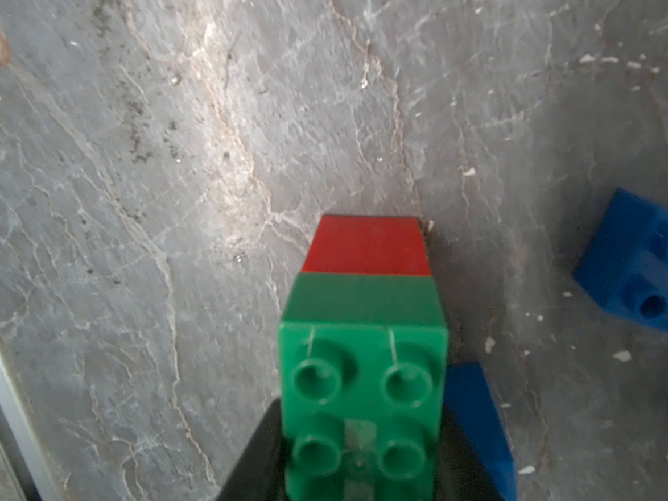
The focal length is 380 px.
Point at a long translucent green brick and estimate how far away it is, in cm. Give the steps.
Pixel: (362, 338)
Edge pixels: (281, 404), (441, 409)
Size in the image = sqrt((441 - 281)^2 + (409 - 404)^2) = 160 px
Actual size: about 3.0 cm
Depth = focal length * actual size / size in the image = 380 * 3.0 / 160 = 7.1 cm
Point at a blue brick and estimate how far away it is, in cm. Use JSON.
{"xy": [662, 272], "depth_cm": 10.4}
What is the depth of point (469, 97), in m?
0.115
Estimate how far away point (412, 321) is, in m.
0.070
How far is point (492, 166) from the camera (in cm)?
12.1
